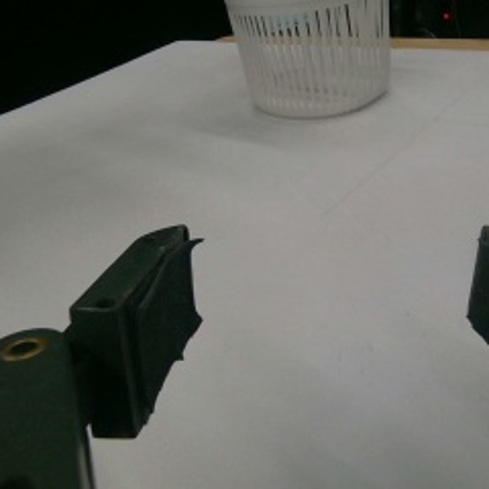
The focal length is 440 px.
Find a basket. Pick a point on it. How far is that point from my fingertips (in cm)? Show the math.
Where the fingertips would meet: pixel (331, 270), depth ≈ 11.2 cm
Basket: pixel (314, 56), depth ≈ 31.9 cm
Forward = object depth - fingertip depth = 31.9 - 11.2 = 20.7 cm
Right of the fingertips ≈ 0.4 cm
Down from the fingertips ≈ -14.3 cm
Straight-line distance = √(forward² + right² + down²) = √(20.7² + 0.4² + (-14.3)²) = 25.2 cm
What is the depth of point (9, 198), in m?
0.342
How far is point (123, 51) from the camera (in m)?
0.746
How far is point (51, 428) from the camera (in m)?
0.052
